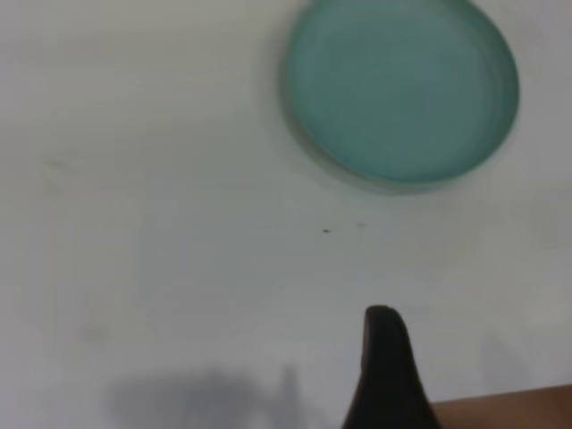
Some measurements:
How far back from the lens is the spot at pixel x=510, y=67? ~0.474 m
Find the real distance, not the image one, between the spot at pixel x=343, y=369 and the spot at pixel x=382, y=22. ~0.299 m
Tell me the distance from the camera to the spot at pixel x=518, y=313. ~0.431 m
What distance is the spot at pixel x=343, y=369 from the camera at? ~0.400 m
